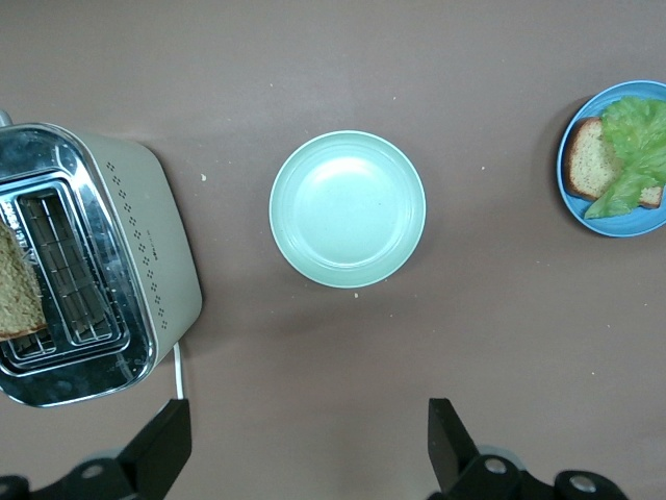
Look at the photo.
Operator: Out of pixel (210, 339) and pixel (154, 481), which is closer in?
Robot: pixel (154, 481)
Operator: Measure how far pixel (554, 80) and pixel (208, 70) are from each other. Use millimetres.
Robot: 440
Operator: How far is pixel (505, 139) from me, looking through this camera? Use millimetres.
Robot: 527
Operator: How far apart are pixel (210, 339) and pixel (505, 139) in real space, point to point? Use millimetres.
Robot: 479
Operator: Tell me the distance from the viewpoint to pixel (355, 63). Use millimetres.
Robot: 501
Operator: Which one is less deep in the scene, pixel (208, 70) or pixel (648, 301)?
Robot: pixel (208, 70)
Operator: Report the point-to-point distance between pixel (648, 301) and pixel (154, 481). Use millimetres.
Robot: 683
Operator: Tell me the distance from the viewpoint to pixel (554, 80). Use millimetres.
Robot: 517
